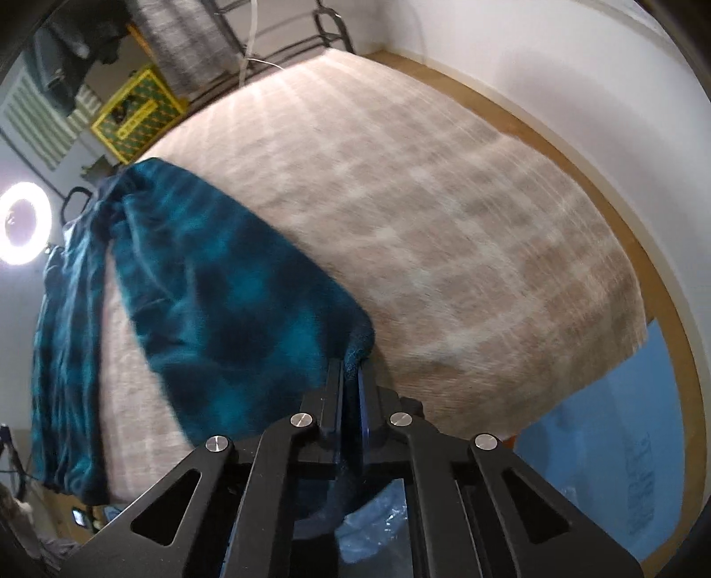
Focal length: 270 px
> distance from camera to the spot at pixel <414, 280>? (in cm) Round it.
16 cm
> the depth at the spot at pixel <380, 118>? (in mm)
235 mm
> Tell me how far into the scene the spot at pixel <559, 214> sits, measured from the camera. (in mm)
143 mm
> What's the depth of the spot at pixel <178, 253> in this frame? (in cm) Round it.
20 cm
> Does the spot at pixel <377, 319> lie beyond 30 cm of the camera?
no
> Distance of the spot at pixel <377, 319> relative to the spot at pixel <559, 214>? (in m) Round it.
0.15 m
